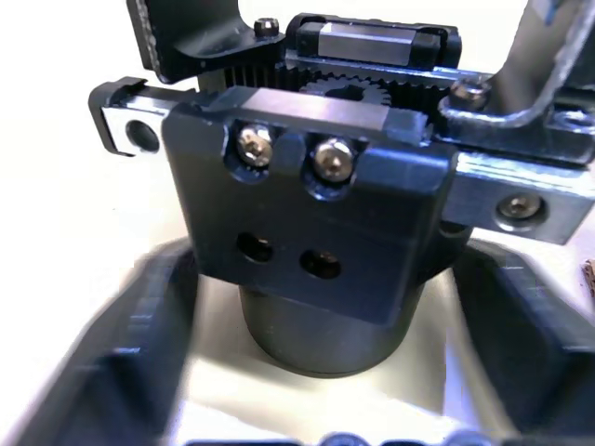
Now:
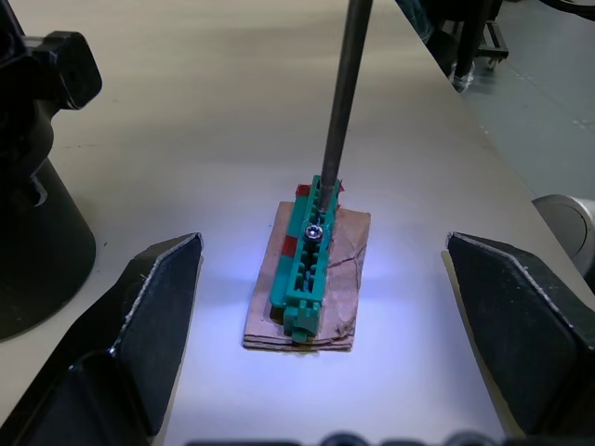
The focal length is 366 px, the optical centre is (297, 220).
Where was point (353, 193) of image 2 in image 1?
out of view
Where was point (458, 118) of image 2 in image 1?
out of view
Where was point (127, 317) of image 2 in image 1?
on the gripper
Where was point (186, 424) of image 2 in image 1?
out of view
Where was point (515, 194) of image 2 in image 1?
out of view
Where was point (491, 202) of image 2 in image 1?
out of view
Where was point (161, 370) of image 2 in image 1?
on the gripper
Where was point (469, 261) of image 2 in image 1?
on the gripper
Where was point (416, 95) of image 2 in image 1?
out of view
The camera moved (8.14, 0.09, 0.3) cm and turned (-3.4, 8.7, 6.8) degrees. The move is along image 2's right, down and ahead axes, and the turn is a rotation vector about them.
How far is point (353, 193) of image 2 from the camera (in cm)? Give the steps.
Match in image 1: out of view, so can't triangulate
Depth by eye ≈ 12.5 cm
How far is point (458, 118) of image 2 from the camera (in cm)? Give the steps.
Match in image 1: out of view, so can't triangulate
Depth by eye ≈ 15.9 cm
